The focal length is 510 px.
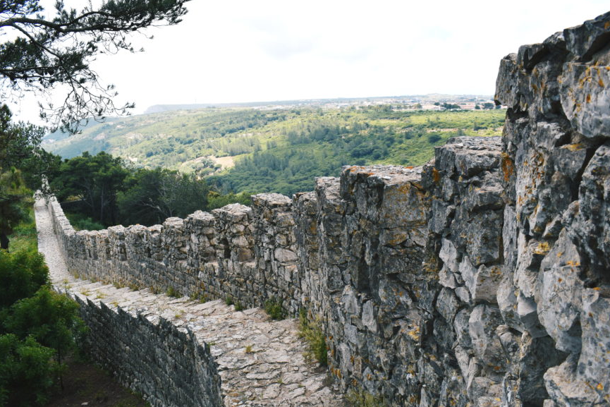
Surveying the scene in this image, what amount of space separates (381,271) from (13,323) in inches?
299

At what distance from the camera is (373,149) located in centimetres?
2745

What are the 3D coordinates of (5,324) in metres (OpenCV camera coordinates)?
(-5.09, 2.06, 8.48)

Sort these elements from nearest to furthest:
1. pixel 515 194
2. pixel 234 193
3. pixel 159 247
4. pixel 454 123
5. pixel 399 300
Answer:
1. pixel 515 194
2. pixel 399 300
3. pixel 159 247
4. pixel 454 123
5. pixel 234 193

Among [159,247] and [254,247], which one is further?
[159,247]

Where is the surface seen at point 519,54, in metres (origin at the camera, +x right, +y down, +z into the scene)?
(0.78, -0.54, 1.91)

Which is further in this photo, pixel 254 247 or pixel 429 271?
pixel 254 247

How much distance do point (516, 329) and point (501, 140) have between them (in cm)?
101

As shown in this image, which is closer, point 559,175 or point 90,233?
point 559,175

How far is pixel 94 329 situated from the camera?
1031 centimetres

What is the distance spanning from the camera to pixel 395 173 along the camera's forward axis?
344 cm

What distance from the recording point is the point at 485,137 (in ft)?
9.37

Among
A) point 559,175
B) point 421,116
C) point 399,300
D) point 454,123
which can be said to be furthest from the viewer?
point 421,116

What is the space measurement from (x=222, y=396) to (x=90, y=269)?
1174 centimetres

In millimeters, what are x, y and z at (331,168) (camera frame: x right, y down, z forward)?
(1792, -2379, 35429)

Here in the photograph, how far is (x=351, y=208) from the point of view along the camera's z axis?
380cm

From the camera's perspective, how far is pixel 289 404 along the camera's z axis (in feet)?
13.6

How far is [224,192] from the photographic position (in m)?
46.4

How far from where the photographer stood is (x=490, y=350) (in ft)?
7.56

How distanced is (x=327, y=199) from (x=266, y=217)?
1951 millimetres

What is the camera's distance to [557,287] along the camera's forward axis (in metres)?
1.63

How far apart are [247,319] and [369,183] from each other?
10.9 ft

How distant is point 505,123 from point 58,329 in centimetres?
889
